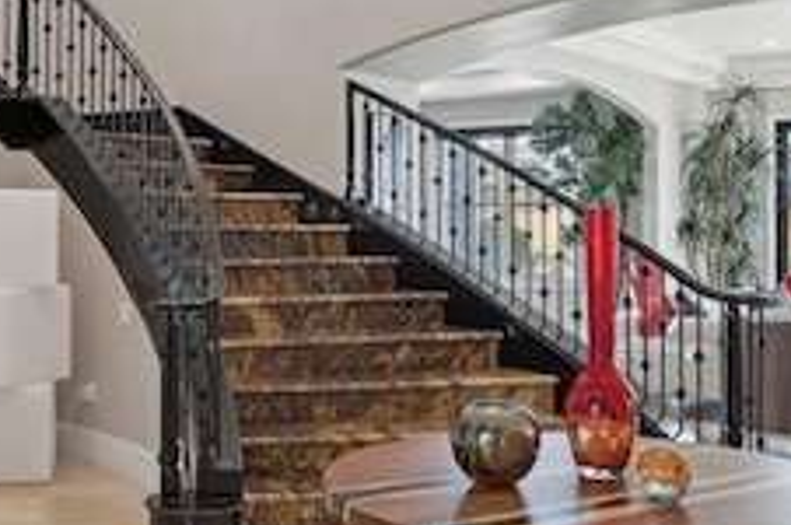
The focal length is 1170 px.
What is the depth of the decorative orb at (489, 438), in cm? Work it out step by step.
Edges: (449, 442), (541, 442)
True size ≈ 19.7 cm
Size in the image = 541 − 449 = 92 px
Distance from the camera = focal length × true size ÷ size in the image = 1170 × 19.7 ÷ 92 = 250.5 cm
